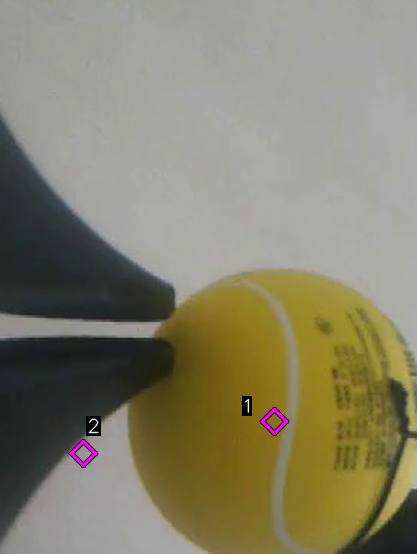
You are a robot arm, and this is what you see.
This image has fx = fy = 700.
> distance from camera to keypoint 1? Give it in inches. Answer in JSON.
{"result_in": 4.4}
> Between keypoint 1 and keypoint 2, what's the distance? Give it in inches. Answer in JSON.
{"result_in": 6.0}
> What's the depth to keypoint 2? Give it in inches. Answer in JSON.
{"result_in": 9.8}
